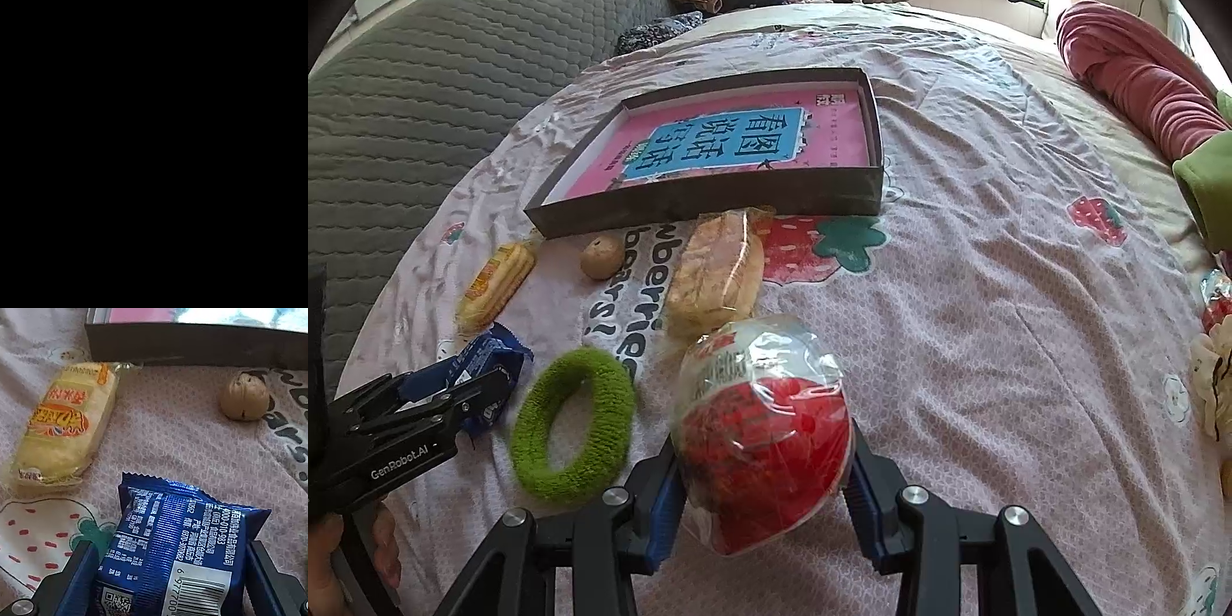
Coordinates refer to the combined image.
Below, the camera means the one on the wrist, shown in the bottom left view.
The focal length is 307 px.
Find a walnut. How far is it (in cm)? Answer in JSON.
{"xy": [244, 398], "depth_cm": 18.3}
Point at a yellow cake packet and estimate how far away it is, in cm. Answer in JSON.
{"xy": [63, 430], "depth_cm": 14.5}
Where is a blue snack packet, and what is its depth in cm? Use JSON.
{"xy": [172, 568], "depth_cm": 10.6}
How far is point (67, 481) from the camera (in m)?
0.140
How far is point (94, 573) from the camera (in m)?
0.108
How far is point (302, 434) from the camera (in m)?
0.185
